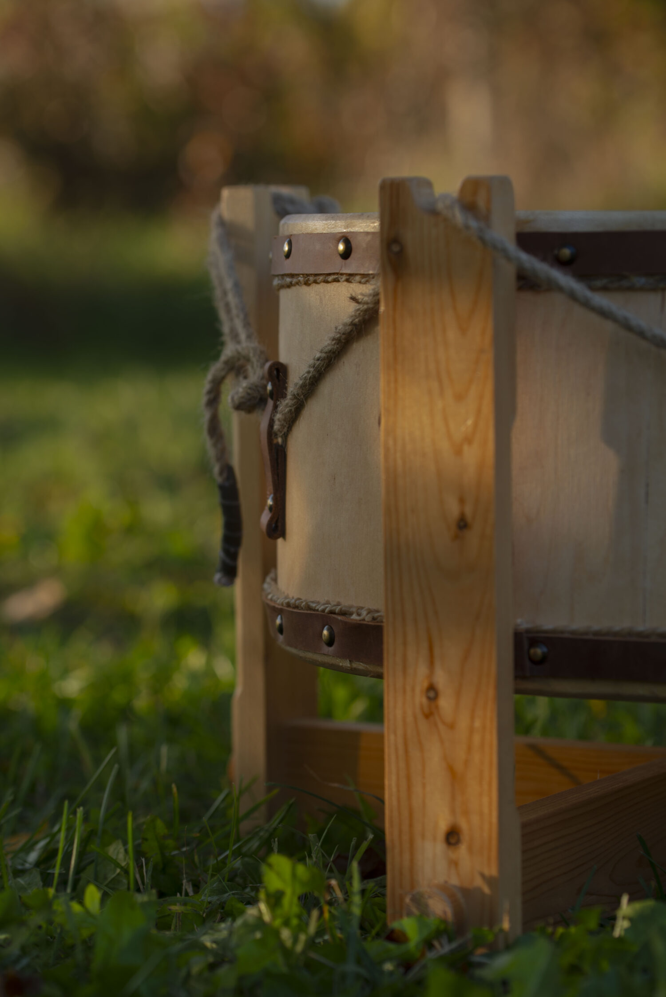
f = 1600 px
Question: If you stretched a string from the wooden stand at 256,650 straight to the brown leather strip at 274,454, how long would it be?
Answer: Roughly 9.0 inches.

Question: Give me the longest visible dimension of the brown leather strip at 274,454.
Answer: Somewhere around 4.7 inches.

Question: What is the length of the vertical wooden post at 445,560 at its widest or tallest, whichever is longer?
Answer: That's around 16.8 inches.

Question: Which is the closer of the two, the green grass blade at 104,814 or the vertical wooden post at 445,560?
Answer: That would be the vertical wooden post.

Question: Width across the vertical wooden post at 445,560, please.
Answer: Just about 2.7 inches.

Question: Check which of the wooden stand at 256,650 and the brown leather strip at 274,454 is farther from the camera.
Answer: The wooden stand is further away.

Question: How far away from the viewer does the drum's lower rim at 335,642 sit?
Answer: Approximately 39.9 inches.

